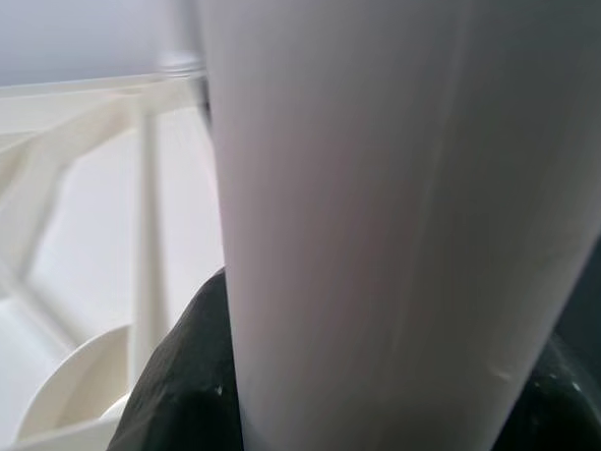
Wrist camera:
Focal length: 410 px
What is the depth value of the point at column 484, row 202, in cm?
5.2cm
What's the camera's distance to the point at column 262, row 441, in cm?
6.1cm
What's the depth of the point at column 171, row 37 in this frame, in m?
0.459m
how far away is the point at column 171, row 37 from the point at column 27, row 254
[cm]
31.0cm
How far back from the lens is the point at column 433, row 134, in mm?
48mm
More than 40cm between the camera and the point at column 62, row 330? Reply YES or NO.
NO
